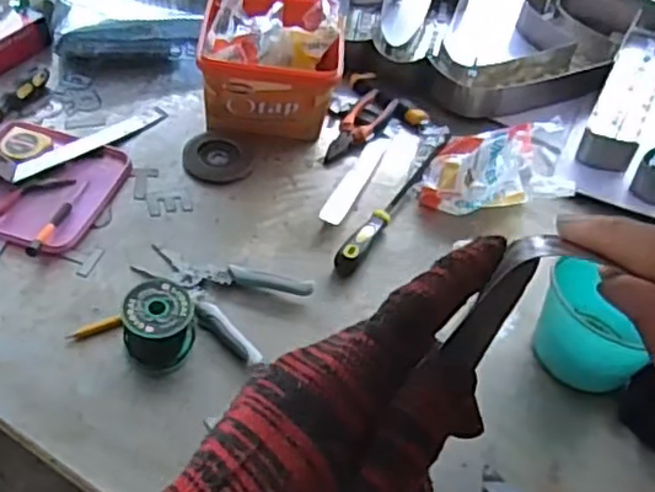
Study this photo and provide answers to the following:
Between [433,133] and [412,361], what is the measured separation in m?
0.837

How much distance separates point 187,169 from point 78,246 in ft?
0.603

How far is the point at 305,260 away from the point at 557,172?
40.1 centimetres

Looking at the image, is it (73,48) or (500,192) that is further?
(73,48)

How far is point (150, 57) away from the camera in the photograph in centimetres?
112.7

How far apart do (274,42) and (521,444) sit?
586 mm

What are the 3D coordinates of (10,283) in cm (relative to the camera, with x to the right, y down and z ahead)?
(-35.1, 4.1, 80.7)

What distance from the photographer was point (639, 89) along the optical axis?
119.5 centimetres

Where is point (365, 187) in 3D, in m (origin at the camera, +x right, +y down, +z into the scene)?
(0.049, -0.077, 0.979)

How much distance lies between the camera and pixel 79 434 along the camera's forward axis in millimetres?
704

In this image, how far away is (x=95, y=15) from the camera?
108.6cm

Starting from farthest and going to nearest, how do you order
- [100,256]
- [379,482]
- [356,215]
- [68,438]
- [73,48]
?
[73,48], [356,215], [100,256], [68,438], [379,482]

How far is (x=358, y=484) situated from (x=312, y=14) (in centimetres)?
87.2

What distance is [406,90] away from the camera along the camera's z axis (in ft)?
3.684

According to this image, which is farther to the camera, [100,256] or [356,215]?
[356,215]

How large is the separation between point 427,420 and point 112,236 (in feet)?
2.216

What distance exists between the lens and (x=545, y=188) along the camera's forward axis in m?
1.021

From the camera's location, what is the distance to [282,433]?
0.840ft

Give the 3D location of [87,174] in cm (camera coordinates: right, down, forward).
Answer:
(-30.4, -9.1, 92.4)

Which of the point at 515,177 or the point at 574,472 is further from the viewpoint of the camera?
the point at 515,177

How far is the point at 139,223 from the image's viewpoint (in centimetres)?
89.2

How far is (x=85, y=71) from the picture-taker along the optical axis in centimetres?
108.4

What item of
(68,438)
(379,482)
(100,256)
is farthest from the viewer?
(100,256)
